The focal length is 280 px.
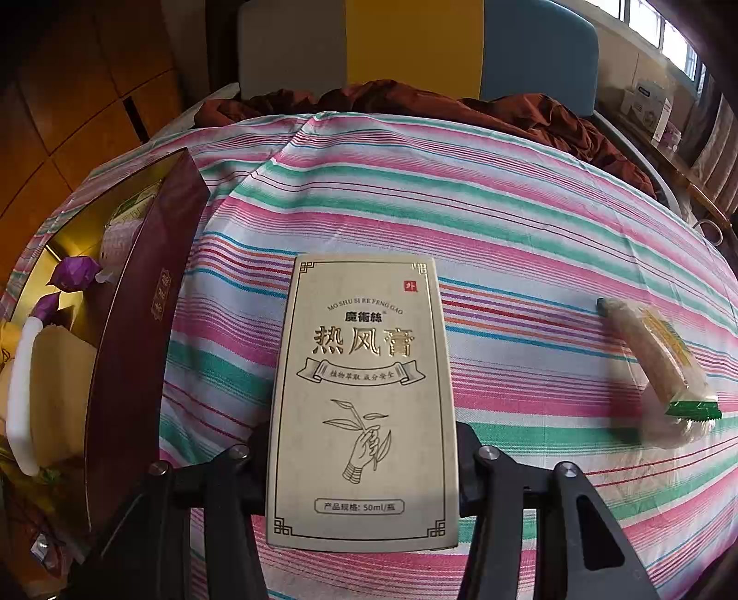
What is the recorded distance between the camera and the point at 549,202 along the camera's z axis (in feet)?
0.648

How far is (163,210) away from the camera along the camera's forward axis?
0.142 metres

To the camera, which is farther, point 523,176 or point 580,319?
point 523,176

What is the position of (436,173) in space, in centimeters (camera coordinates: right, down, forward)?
(6.2, -12.6, 21.0)

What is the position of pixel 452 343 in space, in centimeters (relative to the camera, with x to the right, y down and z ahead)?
(4.5, 1.0, 13.8)

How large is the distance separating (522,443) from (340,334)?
10.2 centimetres

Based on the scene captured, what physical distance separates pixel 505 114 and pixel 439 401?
49.5cm

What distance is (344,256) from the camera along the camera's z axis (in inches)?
3.99

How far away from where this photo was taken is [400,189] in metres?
0.198

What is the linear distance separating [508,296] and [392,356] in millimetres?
104

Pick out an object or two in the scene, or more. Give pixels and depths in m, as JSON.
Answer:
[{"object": "gold-lined box", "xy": [139, 333], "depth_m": 0.115}]

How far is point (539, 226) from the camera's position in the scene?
182 mm

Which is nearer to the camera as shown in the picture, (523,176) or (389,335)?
(389,335)

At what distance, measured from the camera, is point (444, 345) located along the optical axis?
0.088 meters

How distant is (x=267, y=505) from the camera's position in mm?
63

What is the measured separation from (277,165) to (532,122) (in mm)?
411

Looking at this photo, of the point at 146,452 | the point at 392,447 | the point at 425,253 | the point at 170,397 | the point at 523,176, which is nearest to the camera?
the point at 392,447

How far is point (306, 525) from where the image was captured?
0.200 ft
